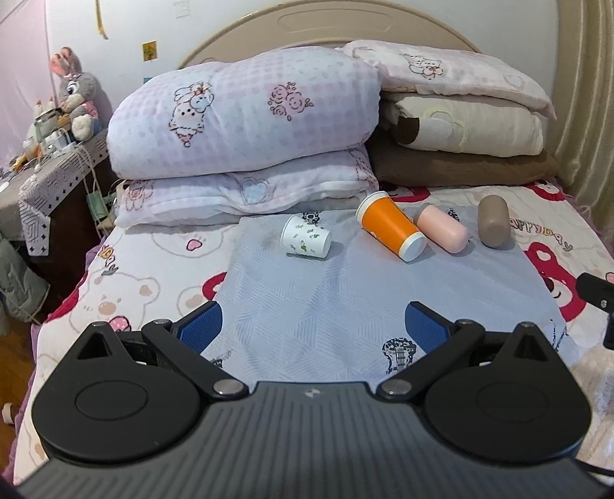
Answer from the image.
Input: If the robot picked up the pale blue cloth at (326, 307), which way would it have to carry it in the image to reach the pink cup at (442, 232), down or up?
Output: Up.
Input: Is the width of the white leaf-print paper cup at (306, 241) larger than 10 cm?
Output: No.
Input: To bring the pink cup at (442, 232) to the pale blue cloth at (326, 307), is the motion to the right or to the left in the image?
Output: Left.
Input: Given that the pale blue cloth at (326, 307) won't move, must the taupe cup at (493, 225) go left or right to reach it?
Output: Left.
